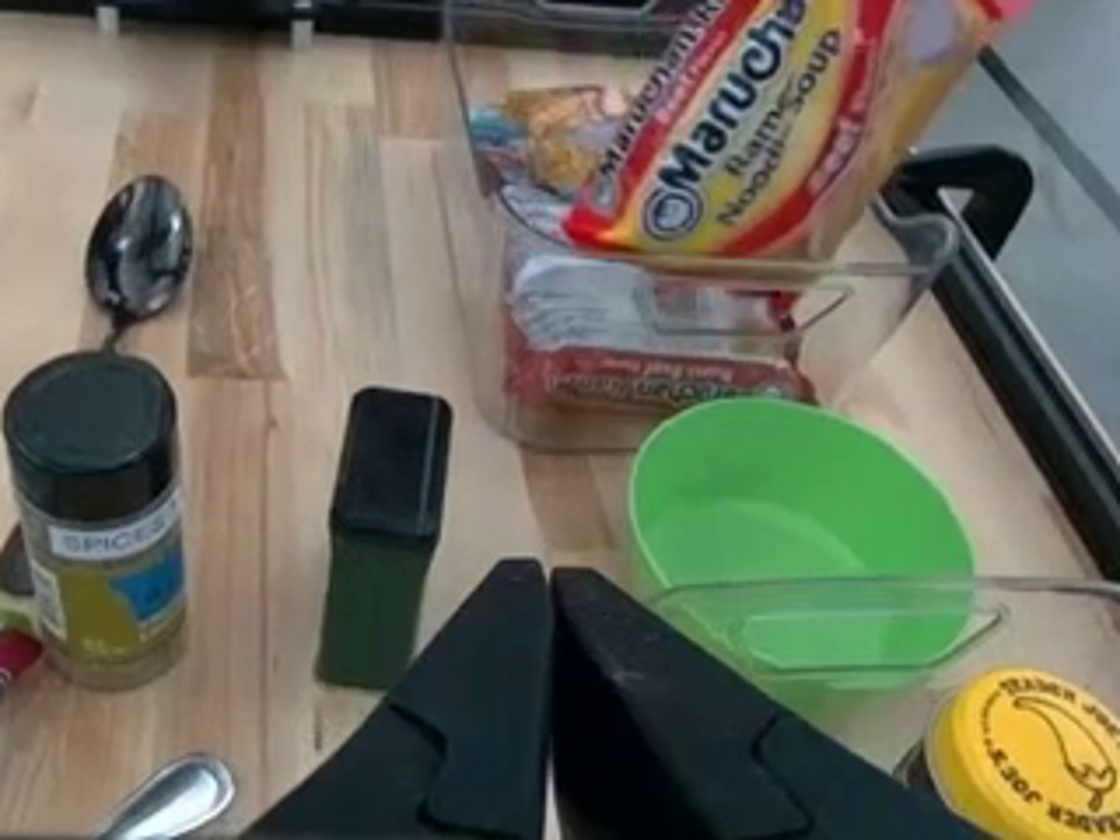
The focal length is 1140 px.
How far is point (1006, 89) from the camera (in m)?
2.74
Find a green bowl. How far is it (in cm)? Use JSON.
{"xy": [782, 498], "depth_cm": 43.8}
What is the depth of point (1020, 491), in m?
0.47
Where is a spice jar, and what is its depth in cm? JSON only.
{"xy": [89, 414], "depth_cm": 29.2}
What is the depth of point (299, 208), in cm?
54.4
